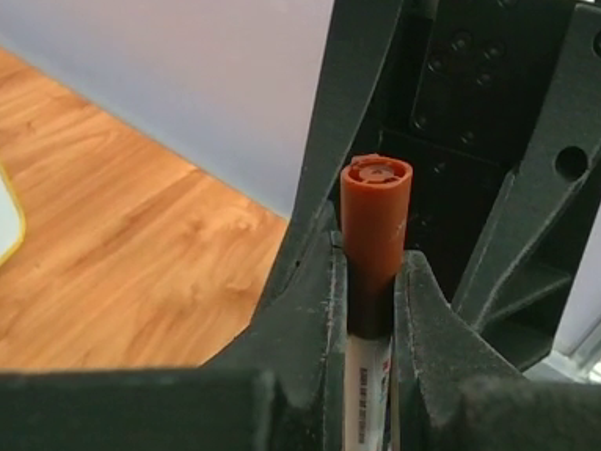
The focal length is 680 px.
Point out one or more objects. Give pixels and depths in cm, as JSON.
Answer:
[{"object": "capped marker", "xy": [375, 222], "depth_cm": 11.3}]

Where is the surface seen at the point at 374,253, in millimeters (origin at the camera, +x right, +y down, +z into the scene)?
(13, 5, 117)

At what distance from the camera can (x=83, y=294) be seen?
64.7 cm

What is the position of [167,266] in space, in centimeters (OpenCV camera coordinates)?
(-13.4, 4.1, 71.7)

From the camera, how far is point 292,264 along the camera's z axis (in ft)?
0.544

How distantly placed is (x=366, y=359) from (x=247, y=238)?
671 millimetres

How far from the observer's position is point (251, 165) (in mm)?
936

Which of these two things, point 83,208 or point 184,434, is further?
point 83,208

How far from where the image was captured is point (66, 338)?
1.981 feet

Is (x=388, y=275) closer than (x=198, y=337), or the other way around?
(x=388, y=275)

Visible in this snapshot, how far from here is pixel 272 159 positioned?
3.024ft

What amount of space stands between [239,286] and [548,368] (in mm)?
413

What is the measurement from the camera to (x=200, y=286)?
2.332ft

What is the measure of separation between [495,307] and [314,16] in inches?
27.49

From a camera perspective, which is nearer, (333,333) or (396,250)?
(333,333)

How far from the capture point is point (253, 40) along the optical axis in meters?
0.849

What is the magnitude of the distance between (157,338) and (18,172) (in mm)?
243

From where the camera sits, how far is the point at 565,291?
191 mm
